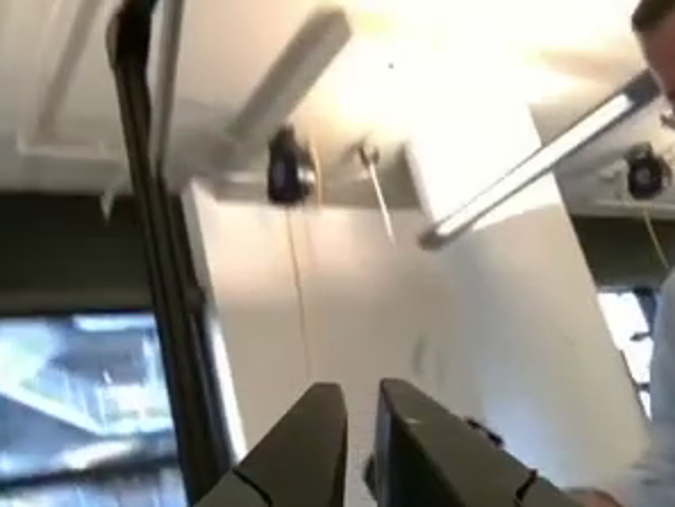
Which one is deeper in the image, pixel (335,201) or pixel (596,428)?
The more distant is pixel (335,201).
Which one is deeper in the image, pixel (421,142) or pixel (219,39)?
The more distant is pixel (421,142).
Which one is deeper in the image, pixel (421,212) or pixel (592,437)?
The more distant is pixel (421,212).
Checking: how far is pixel (71,489) from my camera right now in centimetres?
Maybe 328 cm.
Straight-line distance, pixel (421,212) to pixel (592,437) in centimetres?
Close to 138 cm.
How far apart, point to point, are pixel (335,201) and pixel (219,39) in centimetres?
Approximately 119 cm.
